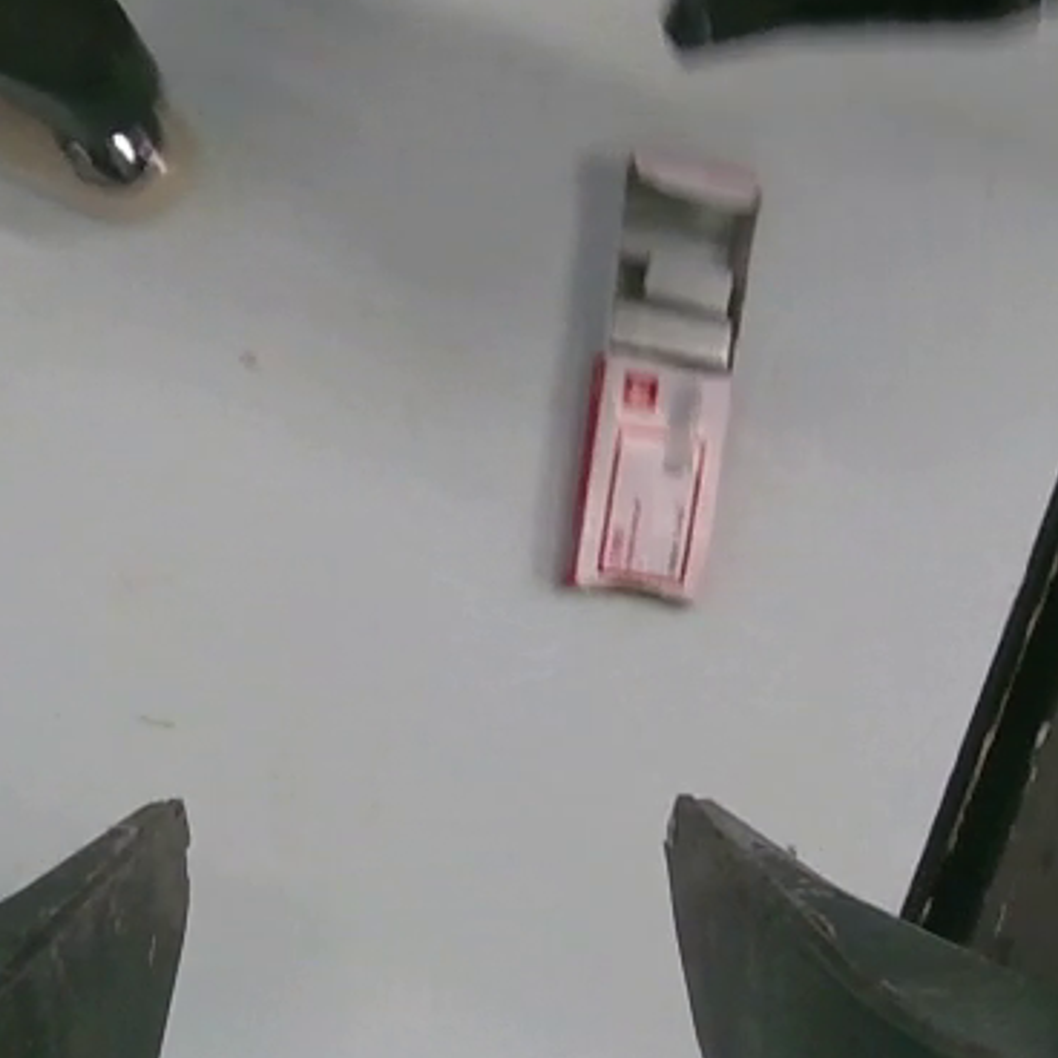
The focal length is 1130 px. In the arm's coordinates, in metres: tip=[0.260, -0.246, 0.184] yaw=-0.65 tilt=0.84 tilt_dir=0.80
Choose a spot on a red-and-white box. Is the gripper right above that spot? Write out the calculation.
Red-and-white box: at (662, 406)
Spot straight below the gripper: (347, 685)
Error right in the picture ~ 0.091 m
Error up in the picture ~ 0.080 m
Picture right, in the arm's axes = (cos(yaw), sin(yaw)) = (cos(-0.65), sin(-0.65)) = (0.796, -0.605)
Picture up, in the arm's axes = (-sin(yaw), cos(yaw)) = (0.605, 0.796)
Move = error right * picture right + error up * picture up = 0.091 * (0.796, -0.605) + 0.080 * (0.605, 0.796) = (0.121, 0.009) m
Target = tip + move = (0.260, -0.246) + (0.121, 0.009) = (0.381, -0.237) m
Distance to move = sqrt(0.121**2 + 0.009**2) = 0.121 m
Lined up (within 0.02 m)? 0.121 >= 0.02, so no
